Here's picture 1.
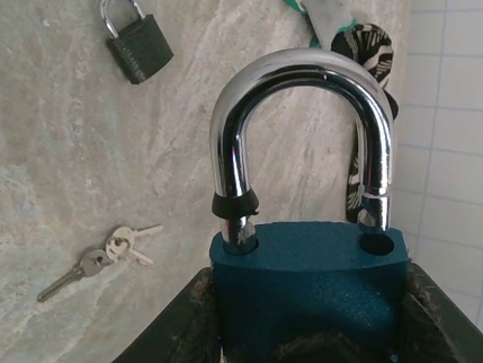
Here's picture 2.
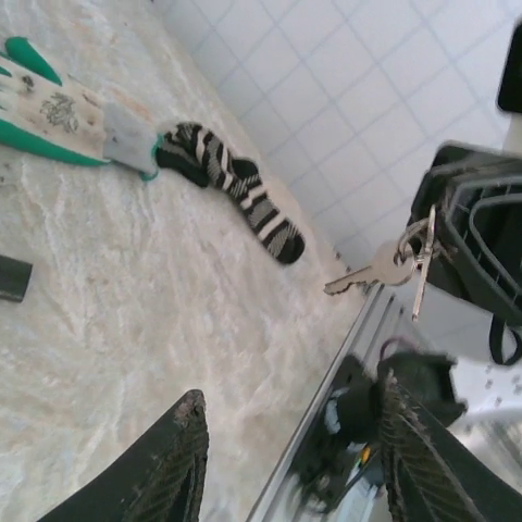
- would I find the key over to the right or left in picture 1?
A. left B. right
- A
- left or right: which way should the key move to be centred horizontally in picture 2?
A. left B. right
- A
